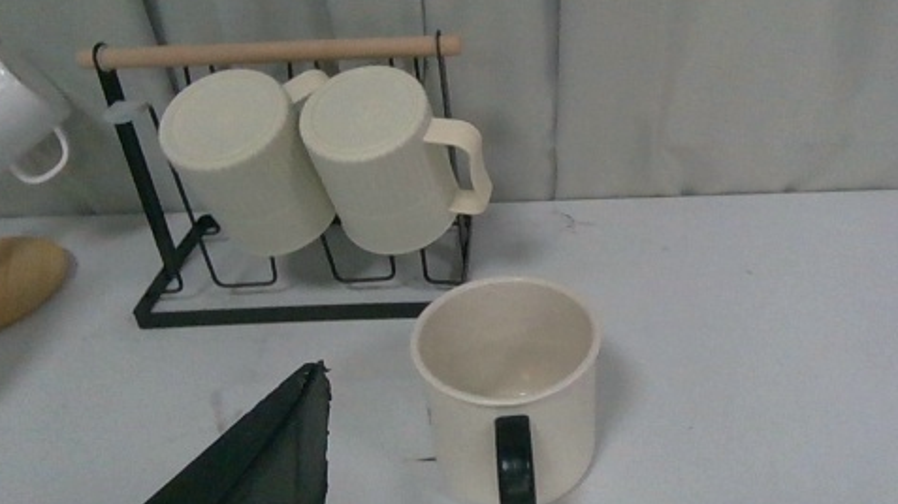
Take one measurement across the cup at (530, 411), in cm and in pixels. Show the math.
True span ≈ 8.0 cm
Endpoints: (430, 411), (593, 411)
Span in pixels = 593 - 430 = 163 px
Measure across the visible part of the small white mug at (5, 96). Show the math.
True span ≈ 8.0 cm
Endpoints: (5, 49), (5, 168)
Span in pixels = 168 - 49 = 119 px
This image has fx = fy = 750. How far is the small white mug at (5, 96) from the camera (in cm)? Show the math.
Depth = focal length * true span / span in pixels = 750 * 8.0 / 119 = 50.4 cm
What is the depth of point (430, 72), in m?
0.505
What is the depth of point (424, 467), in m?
0.411
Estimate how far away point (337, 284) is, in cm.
54.4
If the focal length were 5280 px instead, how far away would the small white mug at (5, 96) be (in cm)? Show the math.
Depth = focal length * true span / span in pixels = 5280 * 8.0 / 119 = 355.0 cm
